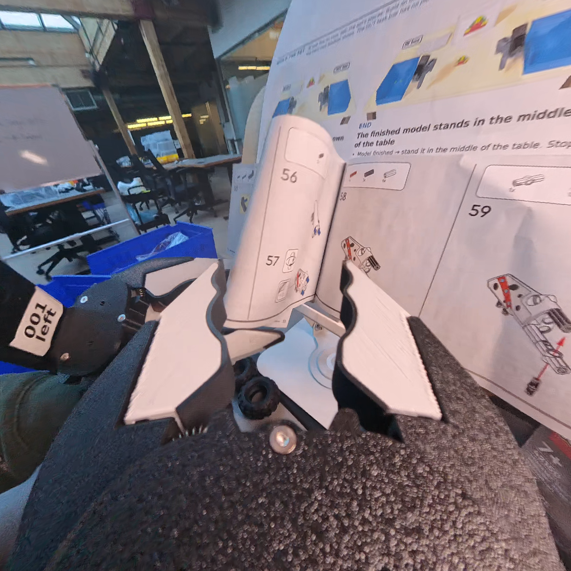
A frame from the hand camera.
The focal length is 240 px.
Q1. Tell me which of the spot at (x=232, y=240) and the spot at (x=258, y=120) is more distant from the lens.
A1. spot at (x=232, y=240)

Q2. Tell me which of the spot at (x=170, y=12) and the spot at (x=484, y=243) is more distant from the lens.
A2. spot at (x=170, y=12)

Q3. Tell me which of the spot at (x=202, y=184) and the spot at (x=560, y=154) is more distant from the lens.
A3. spot at (x=202, y=184)

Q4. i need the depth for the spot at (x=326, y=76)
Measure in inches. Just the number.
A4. 8.5

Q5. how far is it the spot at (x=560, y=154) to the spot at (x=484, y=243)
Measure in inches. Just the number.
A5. 1.9

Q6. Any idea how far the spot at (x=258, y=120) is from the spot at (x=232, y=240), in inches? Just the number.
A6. 6.1

